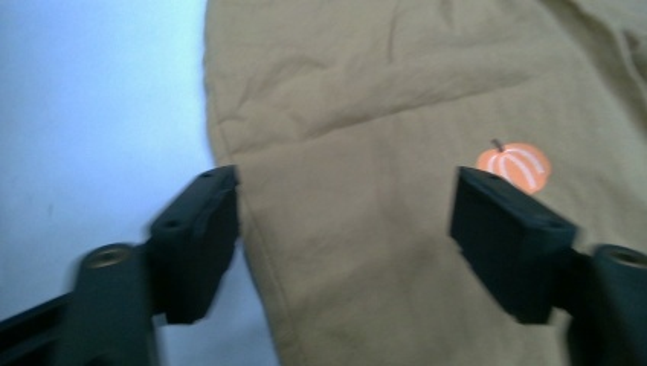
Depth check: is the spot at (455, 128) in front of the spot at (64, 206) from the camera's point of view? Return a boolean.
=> false
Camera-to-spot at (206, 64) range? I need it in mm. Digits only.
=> 145
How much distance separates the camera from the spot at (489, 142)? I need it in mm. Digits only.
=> 132
